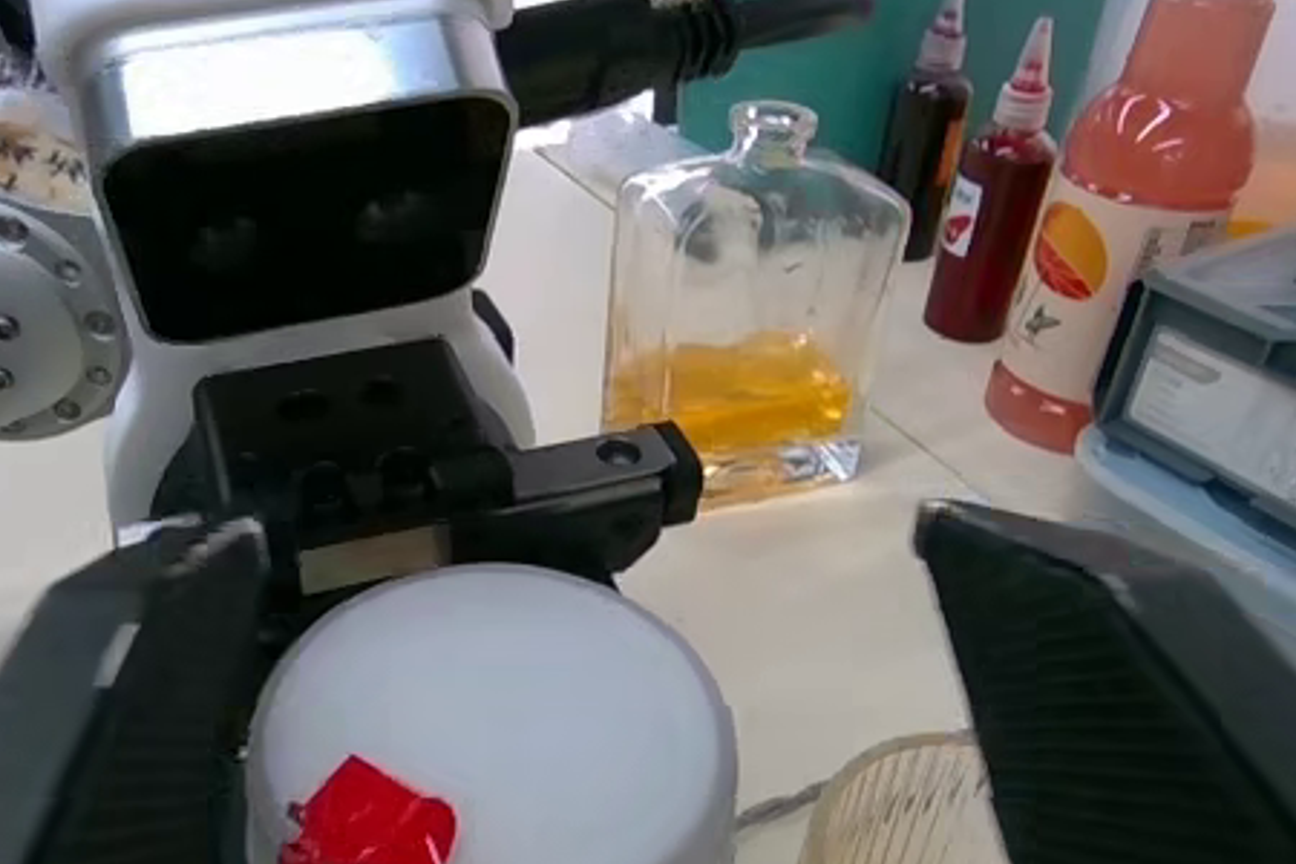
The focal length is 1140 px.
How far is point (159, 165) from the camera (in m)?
0.101
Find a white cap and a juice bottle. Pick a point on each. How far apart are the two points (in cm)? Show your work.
White cap: at (519, 692), depth ≈ 9.3 cm
Juice bottle: at (1153, 174), depth ≈ 41.0 cm
Gap across the image ≈ 27.2 cm
Depth gap = 41.0 − 9.3 = 31.7 cm
Total distance = √(gap across the image² + depth gap²) = √(27.2² + 31.7²) = 41.8 cm
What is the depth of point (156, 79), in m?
0.099
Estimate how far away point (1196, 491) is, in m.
0.388
